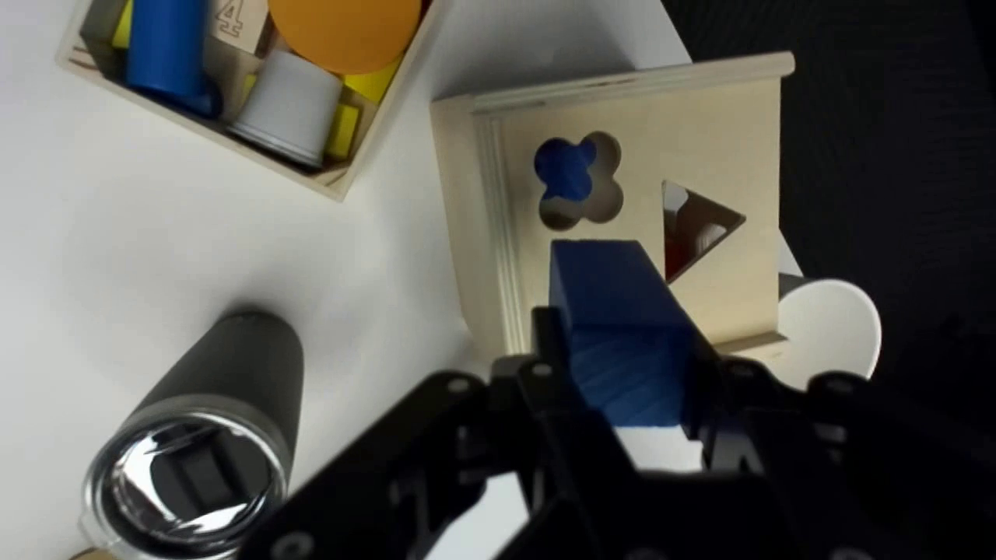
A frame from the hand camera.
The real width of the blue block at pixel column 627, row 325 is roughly 3.2cm.
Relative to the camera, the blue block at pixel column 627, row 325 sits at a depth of 14.2cm.
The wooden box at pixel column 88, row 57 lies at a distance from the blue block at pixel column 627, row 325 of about 24.3cm.
